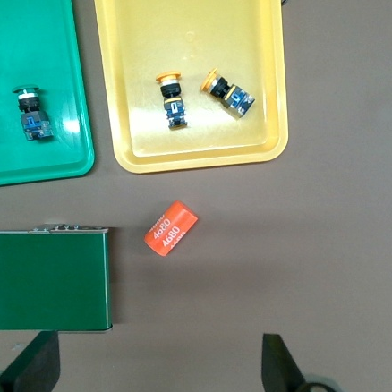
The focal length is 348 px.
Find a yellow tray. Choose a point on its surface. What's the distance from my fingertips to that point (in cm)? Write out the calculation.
Where the fingertips would meet: pixel (163, 342), depth ≈ 16.4 cm
Yellow tray: pixel (184, 37), depth ≈ 52.2 cm
Ahead = object depth - fingertip depth = 52.2 - 16.4 = 35.8 cm
Right of the fingertips ≈ 0.8 cm
Down from the fingertips ≈ -33.1 cm
Straight-line distance = √(ahead² + right² + down²) = √(35.8² + 0.8² + (-33.1)²) = 48.8 cm
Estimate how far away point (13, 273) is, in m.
0.509
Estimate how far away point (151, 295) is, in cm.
58.5
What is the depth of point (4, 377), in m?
0.115
